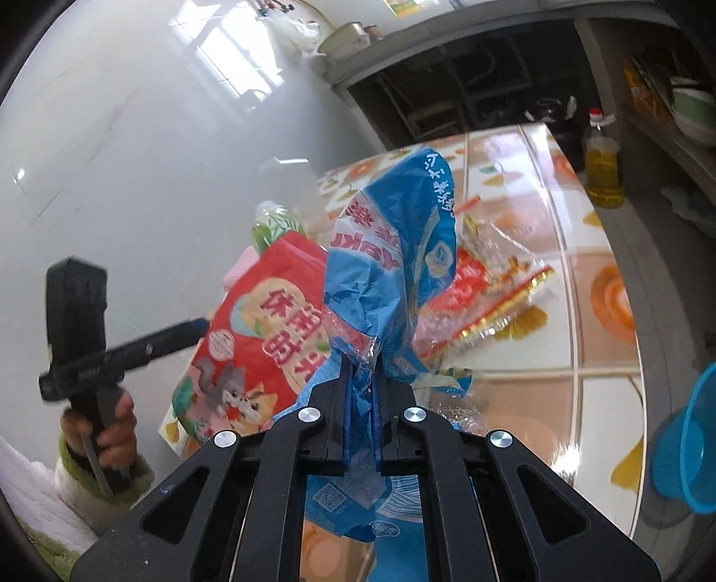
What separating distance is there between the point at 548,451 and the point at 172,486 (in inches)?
6.59

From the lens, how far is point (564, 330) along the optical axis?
150 millimetres

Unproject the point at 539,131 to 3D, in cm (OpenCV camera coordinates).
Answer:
(27.4, -25.9, 31.8)

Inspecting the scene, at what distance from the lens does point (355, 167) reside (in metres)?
0.63

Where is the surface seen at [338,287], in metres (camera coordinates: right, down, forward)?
(-0.012, -0.003, 0.112)

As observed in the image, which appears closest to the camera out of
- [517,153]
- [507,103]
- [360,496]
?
[360,496]

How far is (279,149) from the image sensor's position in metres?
0.68

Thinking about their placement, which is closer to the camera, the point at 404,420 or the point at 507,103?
the point at 404,420

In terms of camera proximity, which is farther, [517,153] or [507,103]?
[507,103]

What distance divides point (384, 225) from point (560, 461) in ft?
0.51

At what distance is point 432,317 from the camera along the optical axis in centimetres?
22.0

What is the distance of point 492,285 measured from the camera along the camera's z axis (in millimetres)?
208

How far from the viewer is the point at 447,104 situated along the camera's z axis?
1.15 metres

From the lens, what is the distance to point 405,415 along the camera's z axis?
7.5 centimetres

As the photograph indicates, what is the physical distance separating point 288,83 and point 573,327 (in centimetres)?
101.4

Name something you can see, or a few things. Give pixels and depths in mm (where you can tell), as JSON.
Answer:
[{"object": "crumpled blue plastic wrapper", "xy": [394, 251], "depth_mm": 113}, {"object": "blue bin", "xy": [685, 443]}, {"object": "red bag", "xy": [260, 323], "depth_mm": 204}]

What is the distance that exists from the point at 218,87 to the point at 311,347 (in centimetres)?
74.1

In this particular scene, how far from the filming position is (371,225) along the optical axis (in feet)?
0.37
